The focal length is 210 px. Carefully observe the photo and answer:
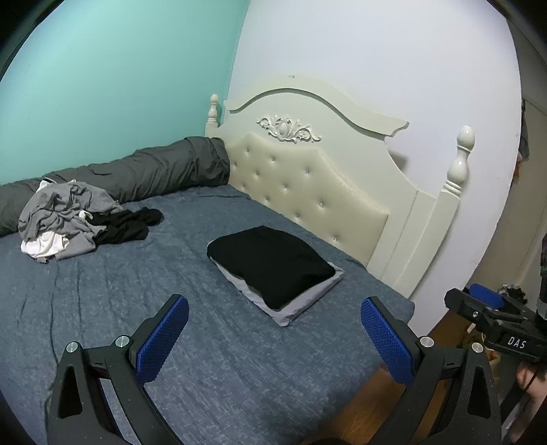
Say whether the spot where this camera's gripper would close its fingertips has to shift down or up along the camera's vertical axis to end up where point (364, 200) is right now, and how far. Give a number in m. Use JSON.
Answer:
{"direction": "up", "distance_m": 0.145}

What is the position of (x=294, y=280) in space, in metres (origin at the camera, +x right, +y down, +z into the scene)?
(0.050, 0.113, 0.497)

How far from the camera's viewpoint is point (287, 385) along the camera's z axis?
0.337 metres

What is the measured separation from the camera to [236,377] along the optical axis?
1.131 ft

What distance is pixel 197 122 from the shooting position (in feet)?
4.039

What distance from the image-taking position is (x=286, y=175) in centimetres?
88.2

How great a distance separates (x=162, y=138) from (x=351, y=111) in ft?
3.715

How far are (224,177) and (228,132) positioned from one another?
0.913 feet

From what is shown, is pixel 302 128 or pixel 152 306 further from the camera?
pixel 302 128

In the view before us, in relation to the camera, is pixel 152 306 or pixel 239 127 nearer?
pixel 152 306

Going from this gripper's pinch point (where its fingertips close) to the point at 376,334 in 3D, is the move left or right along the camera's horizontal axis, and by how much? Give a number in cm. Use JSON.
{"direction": "right", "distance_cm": 5.6}

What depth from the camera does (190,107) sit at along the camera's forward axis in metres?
1.138

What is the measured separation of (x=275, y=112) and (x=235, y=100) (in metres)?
0.334

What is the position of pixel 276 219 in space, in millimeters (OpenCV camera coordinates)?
(13, -60, 924)

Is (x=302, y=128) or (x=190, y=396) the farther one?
(x=302, y=128)

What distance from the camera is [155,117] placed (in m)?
1.017

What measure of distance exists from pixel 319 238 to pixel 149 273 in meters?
0.631

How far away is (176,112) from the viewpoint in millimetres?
1095

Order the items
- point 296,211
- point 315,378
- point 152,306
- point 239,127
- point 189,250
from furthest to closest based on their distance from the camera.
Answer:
point 239,127 > point 296,211 > point 189,250 > point 152,306 > point 315,378

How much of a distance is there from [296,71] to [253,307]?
1048mm

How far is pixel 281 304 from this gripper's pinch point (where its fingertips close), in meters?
0.374

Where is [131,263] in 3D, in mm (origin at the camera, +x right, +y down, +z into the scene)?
(-471, 101, 575)

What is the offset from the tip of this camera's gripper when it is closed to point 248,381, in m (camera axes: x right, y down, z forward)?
(-0.051, 0.259, 0.210)

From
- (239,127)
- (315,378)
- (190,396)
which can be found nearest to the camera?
(190,396)

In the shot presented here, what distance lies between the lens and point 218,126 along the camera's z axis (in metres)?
1.309

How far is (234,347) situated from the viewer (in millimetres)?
410

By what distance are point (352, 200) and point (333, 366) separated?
52.8 cm
